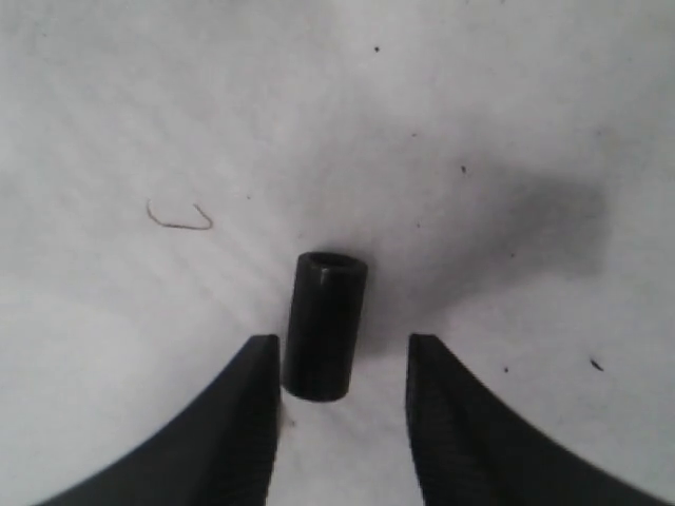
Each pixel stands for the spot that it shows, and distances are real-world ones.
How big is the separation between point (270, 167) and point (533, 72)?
71mm

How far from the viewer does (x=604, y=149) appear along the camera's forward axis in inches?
5.33

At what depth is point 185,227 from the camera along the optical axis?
139 millimetres

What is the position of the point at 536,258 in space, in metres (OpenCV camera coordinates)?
(0.053, 0.008, 0.141)

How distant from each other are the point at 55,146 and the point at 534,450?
0.129 meters

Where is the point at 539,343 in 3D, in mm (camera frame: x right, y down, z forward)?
(56, 31, 145)

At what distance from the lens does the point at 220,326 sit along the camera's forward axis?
0.472 ft

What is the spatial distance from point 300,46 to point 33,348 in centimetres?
10.9

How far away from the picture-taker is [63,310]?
0.143 meters

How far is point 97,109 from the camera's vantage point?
13.3cm

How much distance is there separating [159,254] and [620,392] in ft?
0.438

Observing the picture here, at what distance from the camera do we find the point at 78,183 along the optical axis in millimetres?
137

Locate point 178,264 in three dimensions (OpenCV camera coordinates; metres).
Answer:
(-0.043, 0.009, 0.141)

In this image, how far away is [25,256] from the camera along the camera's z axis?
0.140 meters

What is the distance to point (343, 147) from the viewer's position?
0.135 meters

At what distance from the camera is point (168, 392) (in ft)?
0.484

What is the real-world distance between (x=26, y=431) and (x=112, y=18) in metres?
0.116

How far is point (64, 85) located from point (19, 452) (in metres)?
0.105
